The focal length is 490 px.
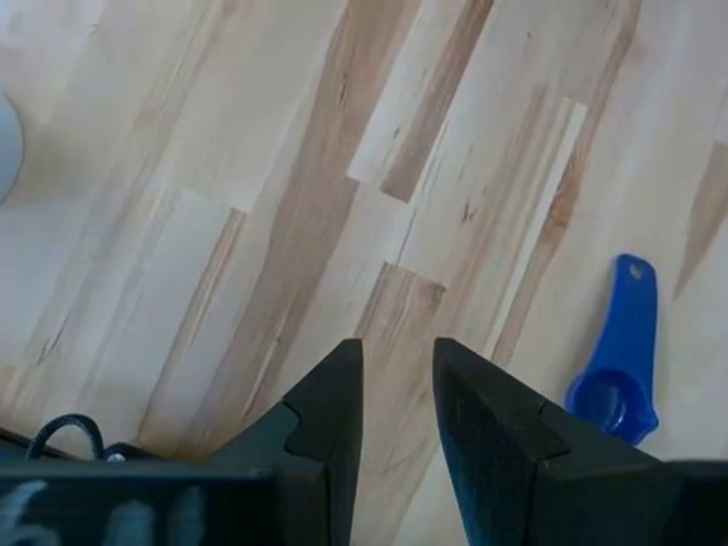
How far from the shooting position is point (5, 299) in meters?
0.286

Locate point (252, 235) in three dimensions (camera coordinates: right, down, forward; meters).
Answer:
(-0.069, -0.023, 0.305)

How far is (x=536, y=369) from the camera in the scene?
321 mm

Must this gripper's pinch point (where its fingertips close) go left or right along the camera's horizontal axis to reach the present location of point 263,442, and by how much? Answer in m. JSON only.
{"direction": "left", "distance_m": 0.022}

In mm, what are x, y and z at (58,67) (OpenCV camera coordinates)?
(-187, -126, 296)

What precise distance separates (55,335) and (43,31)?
18.6 cm

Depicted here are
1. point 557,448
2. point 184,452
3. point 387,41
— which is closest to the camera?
point 557,448

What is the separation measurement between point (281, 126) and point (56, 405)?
217 mm

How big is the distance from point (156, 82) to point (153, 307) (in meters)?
0.139

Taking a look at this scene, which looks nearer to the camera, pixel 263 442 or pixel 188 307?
pixel 263 442

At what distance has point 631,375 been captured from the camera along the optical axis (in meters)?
0.306

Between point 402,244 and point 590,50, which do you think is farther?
point 590,50

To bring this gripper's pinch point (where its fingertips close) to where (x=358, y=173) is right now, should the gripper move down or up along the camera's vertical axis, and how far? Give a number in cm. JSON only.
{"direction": "up", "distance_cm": 8.3}

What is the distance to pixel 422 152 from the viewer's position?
32.0 centimetres

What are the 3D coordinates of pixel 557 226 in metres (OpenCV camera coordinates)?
(0.129, -0.031, 0.328)

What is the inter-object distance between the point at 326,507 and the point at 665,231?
0.357 meters

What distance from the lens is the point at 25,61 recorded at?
294 mm

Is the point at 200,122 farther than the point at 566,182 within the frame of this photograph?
No

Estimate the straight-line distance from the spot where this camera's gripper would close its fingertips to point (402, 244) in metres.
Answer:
0.210

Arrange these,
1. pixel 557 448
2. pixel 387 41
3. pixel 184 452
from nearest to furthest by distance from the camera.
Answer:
1. pixel 557 448
2. pixel 184 452
3. pixel 387 41

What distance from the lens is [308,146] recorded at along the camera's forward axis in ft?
1.023

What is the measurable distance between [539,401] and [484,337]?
0.818 ft

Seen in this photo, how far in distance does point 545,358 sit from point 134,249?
26.9cm

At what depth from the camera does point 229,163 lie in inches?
12.03

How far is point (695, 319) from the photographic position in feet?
1.104

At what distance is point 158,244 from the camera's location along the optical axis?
0.298 meters

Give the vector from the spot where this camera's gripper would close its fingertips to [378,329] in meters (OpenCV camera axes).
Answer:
(0.000, 0.016, 0.201)
